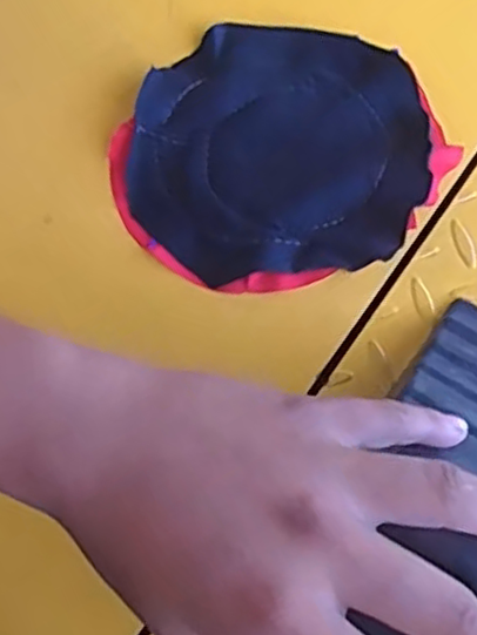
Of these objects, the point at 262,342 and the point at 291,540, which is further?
the point at 262,342

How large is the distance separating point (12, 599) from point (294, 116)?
0.895 ft

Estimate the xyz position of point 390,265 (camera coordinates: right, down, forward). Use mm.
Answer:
(75, -26, 396)

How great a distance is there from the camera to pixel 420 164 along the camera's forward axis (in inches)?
15.51

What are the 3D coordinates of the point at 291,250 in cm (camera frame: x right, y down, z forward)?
(2.6, -3.3, 39.3)

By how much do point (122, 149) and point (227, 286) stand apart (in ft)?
0.324

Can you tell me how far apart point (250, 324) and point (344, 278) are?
5.2cm

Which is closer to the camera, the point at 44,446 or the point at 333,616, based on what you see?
the point at 333,616

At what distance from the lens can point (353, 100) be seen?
0.422 metres

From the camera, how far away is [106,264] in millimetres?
399

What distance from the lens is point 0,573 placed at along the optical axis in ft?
1.116

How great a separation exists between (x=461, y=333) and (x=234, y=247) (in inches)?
4.56

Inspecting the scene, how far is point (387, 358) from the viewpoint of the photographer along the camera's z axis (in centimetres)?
37.9

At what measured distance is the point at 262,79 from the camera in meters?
0.433

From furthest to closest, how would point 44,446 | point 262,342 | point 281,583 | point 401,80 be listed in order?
point 401,80, point 262,342, point 44,446, point 281,583

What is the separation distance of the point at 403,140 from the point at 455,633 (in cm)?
24.5

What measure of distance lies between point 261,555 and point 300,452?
0.121ft

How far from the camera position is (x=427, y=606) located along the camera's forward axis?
0.246 m

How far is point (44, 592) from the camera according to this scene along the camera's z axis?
13.21 inches

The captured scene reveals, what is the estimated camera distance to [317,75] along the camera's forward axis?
43.3 cm

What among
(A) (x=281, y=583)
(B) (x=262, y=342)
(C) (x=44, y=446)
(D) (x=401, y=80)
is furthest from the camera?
(D) (x=401, y=80)

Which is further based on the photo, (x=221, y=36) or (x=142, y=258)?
(x=221, y=36)

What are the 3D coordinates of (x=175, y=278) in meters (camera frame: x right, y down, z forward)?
(-0.031, -0.020, 0.393)
